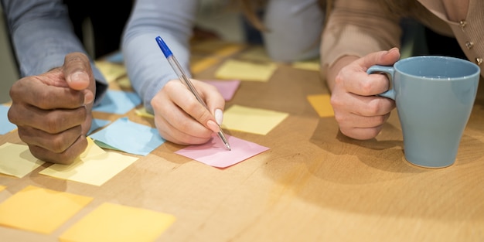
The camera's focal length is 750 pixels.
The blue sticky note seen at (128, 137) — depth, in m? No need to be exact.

It's about 0.83 m away.

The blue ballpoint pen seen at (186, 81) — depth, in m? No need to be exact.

It's about 0.81 m away.

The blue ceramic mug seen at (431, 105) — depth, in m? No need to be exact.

It's about 0.70 m away.

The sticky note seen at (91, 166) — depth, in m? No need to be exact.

It's about 0.76 m away.

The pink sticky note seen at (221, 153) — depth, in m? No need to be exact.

It's about 0.78 m away.

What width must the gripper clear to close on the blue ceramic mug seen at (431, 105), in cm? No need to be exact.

Best guess: 9 cm.

